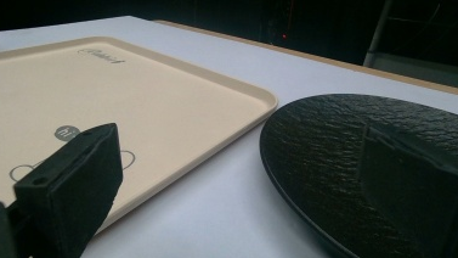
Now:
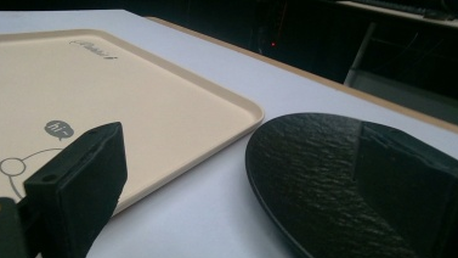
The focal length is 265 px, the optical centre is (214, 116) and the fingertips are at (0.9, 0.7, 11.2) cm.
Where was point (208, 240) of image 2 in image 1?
[225, 235]
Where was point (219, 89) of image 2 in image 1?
[228, 80]
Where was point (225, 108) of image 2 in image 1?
[236, 99]
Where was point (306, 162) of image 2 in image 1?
[327, 146]
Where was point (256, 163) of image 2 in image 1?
[272, 150]
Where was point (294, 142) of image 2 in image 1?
[312, 127]
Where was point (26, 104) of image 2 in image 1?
[36, 112]
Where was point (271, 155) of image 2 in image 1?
[288, 141]
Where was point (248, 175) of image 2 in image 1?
[264, 164]
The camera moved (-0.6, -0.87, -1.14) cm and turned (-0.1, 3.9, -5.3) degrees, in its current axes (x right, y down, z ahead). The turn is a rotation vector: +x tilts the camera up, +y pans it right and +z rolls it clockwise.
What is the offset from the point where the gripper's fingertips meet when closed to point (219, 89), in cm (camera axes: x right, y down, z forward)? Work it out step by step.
Match in image 1: (228, 80)
Lens distortion: small
Corrected for the turn = (228, 80) rotated by (0.1, -3.9, 5.3) degrees = (213, 80)
Shift in y = 80 - 89 = -9 px, too small to triangulate
Depth ≈ 33.1 cm
Right of the camera = (x - centre x) × depth / focal length = (219 - 214) × 33.1 / 265 = 0.6 cm
Down from the camera = (y - centre y) × depth / focal length = (89 - 116) × 33.1 / 265 = -3.4 cm
Offset = (right, down, depth) - fingertips = (0.6, -3.4, 33.1) - (0.9, 0.7, 11.2) = (-0.3, -4.1, 21.9) cm
Would closing now pinch that exact spot? no
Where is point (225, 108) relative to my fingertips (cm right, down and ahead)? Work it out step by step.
Match in image 1: (236, 99)
Lens distortion: small
Corrected for the turn = (236, 99) rotated by (0.1, -3.9, 5.3) degrees = (219, 100)
Shift in y = 100 - 108 = -8 px, too small to triangulate
Depth ≈ 30.6 cm
Right of the camera = (x - centre x) × depth / focal length = (225 - 214) × 30.6 / 265 = 1.3 cm
Down from the camera = (y - centre y) × depth / focal length = (108 - 116) × 30.6 / 265 = -0.9 cm
Offset = (right, down, depth) - fingertips = (1.3, -0.9, 30.6) - (0.9, 0.7, 11.2) = (0.4, -1.6, 19.4) cm
Would closing now pinch that exact spot? no
